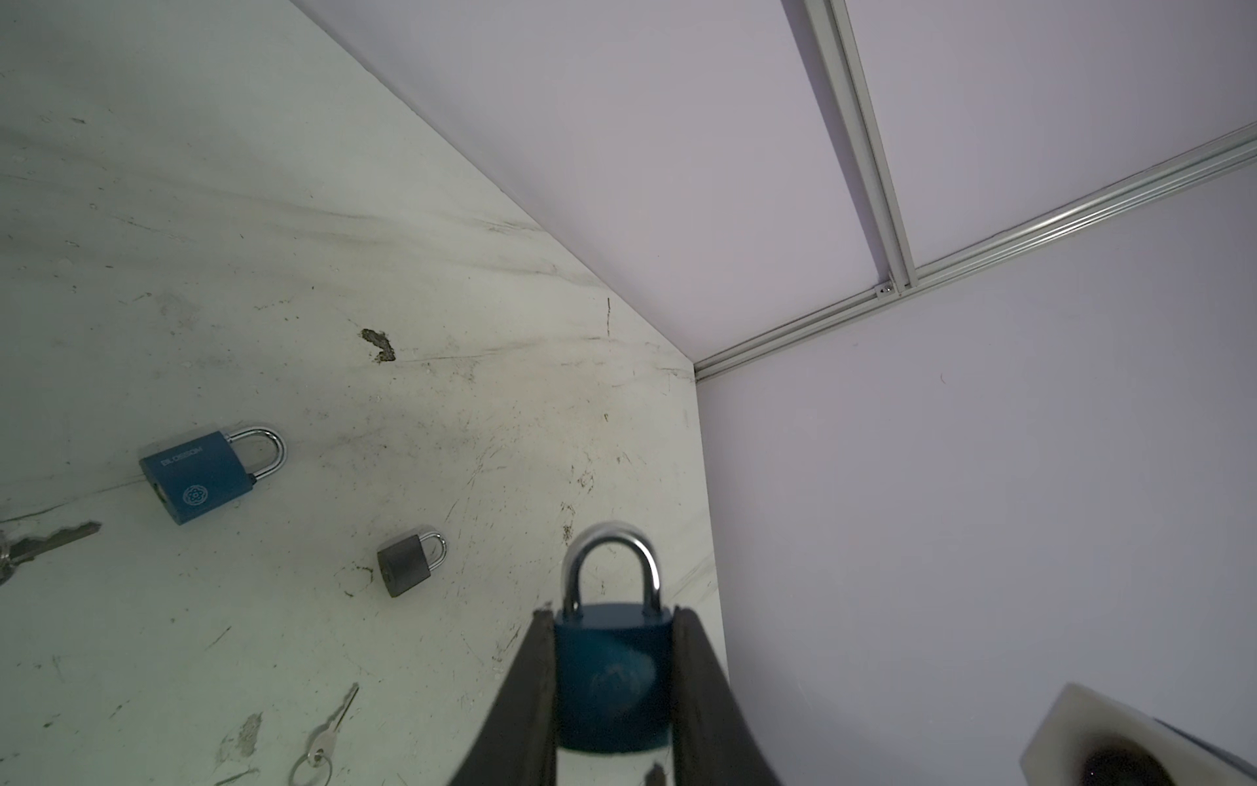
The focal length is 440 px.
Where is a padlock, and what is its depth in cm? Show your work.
Position in the image: (613, 640)
Endpoints: (554, 637), (671, 637)
Apparent size = 671 - 554 = 117 px
Real size ≈ 2.3 cm
Distance from the camera = focal length × real size / apparent size = 440 × 2.3 / 117 = 8.6 cm
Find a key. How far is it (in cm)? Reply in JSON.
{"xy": [325, 741], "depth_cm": 26.3}
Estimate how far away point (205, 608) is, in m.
0.240
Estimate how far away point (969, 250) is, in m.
0.682
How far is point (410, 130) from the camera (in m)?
0.472
